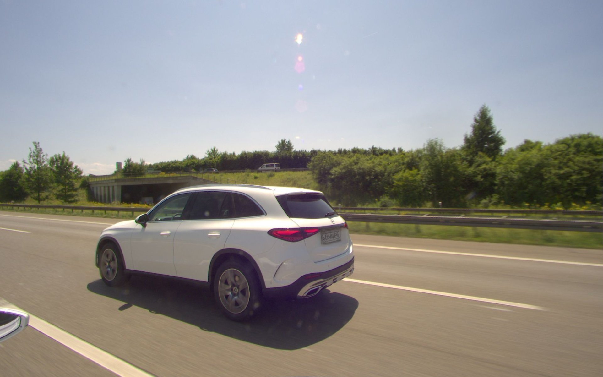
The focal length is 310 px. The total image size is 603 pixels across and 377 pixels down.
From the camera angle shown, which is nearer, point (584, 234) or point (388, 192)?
point (584, 234)

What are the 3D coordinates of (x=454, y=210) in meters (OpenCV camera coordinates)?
(12.89, 1.28, 26.02)

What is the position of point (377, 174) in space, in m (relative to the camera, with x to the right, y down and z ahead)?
(9.37, -2.30, 37.99)

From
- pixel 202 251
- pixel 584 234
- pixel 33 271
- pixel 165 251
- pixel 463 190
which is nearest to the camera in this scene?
pixel 202 251

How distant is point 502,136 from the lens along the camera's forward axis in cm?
3307

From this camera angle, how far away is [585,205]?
2425 cm

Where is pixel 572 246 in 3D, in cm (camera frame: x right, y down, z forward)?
(794, 146, 905)

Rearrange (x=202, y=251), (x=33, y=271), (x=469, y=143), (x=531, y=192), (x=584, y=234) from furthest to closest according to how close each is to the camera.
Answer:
1. (x=469, y=143)
2. (x=531, y=192)
3. (x=584, y=234)
4. (x=33, y=271)
5. (x=202, y=251)

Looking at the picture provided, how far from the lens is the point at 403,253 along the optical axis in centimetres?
834

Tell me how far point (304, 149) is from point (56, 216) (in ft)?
169

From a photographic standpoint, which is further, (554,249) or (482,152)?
(482,152)

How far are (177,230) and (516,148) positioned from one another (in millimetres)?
36886

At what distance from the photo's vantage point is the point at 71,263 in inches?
277

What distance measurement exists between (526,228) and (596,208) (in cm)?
2024

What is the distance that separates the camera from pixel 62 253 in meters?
8.20

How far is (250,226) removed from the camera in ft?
12.2

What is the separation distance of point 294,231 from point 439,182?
1434 inches

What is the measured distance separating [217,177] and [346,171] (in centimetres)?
2876

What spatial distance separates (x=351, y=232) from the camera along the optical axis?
308 cm

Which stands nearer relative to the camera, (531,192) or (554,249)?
(554,249)

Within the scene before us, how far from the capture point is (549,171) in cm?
2550

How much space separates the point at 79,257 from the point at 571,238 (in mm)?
14144

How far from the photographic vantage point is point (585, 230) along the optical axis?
30.2ft
